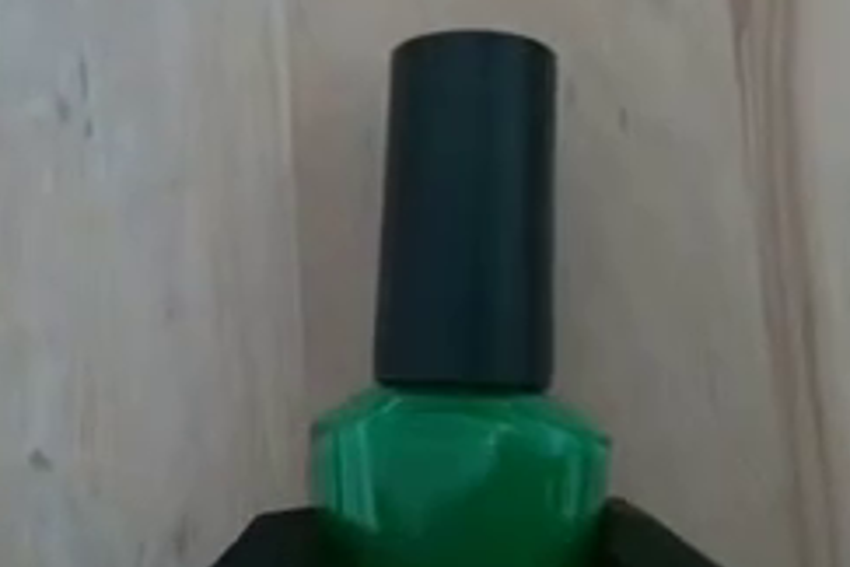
<question>Width across the black cap, please. I need it in mm.</question>
<answer>about 14 millimeters</answer>
<question>Looking at this picture, how long is the black cap? I need it in mm.</question>
<answer>about 29 millimeters</answer>
<question>What is the true 3D distance from the green nail polish bottle near (x=445, y=516) to the black cap near (x=466, y=211)? I need it in mm.</question>
<answer>about 23 millimeters</answer>
